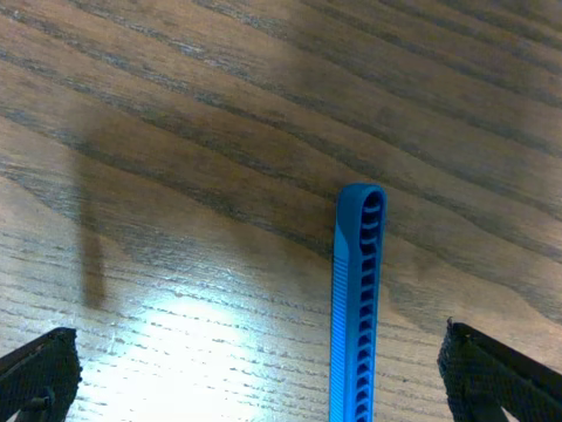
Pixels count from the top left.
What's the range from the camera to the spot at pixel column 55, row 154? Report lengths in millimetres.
96 mm
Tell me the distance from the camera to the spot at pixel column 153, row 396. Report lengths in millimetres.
112 mm
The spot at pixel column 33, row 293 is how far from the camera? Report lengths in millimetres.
101 mm
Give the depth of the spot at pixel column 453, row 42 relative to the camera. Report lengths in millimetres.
105 mm
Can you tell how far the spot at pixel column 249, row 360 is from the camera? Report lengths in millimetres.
114 mm
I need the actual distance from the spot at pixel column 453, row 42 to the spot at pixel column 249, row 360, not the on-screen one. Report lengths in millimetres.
106 mm
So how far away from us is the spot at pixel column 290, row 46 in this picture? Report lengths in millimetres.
99 mm
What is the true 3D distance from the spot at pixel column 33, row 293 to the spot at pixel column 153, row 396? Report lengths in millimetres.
47 mm
